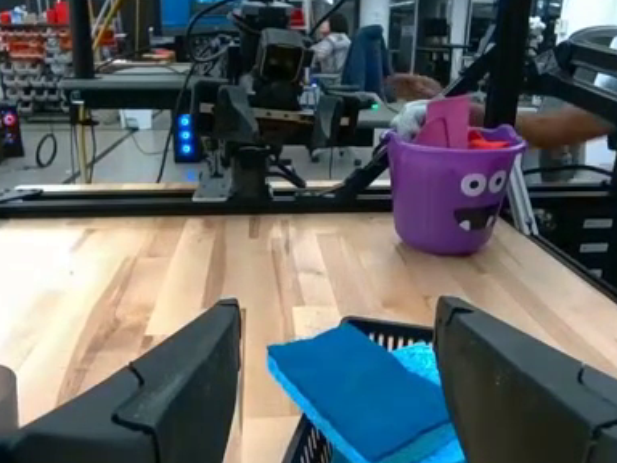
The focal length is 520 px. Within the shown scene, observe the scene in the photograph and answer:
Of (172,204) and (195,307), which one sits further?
(172,204)

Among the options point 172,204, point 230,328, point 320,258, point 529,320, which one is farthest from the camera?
point 172,204

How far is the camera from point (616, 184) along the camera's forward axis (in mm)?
815

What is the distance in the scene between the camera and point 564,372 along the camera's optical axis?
0.072 m

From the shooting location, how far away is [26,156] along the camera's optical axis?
15.648ft

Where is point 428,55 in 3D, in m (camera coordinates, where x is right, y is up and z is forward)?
(1.042, 1.537, 4.559)

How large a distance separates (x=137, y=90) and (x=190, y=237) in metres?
0.659

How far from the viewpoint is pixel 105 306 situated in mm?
494

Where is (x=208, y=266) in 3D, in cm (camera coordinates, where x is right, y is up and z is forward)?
(-11.3, -3.9, 58.1)

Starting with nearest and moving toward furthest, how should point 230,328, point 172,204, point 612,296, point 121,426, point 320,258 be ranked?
1. point 121,426
2. point 230,328
3. point 612,296
4. point 320,258
5. point 172,204

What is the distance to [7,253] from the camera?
60.6 cm

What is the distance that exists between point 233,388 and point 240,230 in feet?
1.961

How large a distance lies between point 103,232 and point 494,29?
1.957 ft

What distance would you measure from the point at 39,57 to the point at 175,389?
18.970ft

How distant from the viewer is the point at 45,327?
0.457m

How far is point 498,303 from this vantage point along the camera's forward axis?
1.678ft

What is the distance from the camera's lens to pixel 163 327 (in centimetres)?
46.1

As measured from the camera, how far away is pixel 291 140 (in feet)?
1.976

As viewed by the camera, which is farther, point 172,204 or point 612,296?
point 172,204

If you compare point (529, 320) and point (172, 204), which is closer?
point (529, 320)

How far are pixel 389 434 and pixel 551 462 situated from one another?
7.22 inches

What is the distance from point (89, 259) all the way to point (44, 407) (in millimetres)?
265

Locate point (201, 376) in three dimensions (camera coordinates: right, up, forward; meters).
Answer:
(-0.015, -0.021, 0.074)
